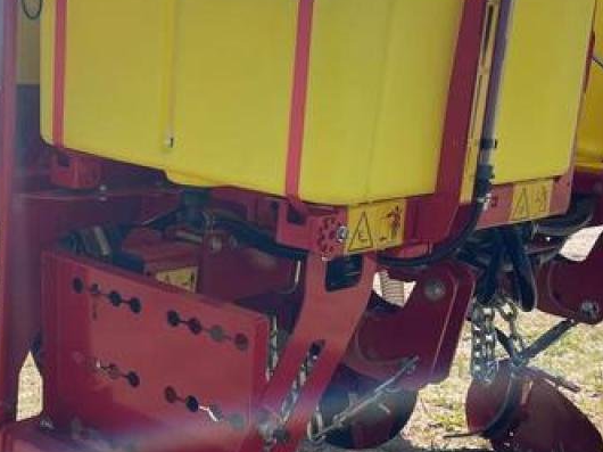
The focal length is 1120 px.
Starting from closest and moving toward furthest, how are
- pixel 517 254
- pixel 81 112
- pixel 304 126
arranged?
pixel 304 126
pixel 81 112
pixel 517 254

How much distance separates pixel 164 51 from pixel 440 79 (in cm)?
63

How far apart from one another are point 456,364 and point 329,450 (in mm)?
1662

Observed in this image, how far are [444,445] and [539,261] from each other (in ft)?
3.67

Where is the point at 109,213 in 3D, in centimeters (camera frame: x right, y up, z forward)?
(-58, 4, 332)

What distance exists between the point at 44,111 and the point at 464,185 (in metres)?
1.13

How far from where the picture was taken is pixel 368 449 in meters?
4.85

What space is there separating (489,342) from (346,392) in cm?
57

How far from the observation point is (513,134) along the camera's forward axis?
9.29 ft

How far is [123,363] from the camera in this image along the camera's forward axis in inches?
121

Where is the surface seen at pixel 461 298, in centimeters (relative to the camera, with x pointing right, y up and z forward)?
(47, -22, 341)

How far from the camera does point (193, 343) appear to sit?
9.37 feet

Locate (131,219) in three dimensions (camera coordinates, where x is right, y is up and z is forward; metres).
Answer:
(-0.51, 0.02, 3.34)

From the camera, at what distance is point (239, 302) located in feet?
11.5

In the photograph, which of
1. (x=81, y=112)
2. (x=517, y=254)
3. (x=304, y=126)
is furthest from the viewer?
(x=517, y=254)

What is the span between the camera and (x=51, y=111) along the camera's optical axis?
2922 millimetres

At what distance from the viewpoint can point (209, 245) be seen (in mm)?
3294

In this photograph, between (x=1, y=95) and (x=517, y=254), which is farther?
(x=517, y=254)

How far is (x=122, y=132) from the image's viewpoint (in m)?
2.73

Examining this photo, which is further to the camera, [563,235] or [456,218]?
[563,235]

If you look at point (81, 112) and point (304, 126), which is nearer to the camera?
point (304, 126)

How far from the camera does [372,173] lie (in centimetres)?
241

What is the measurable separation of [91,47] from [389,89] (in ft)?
2.74
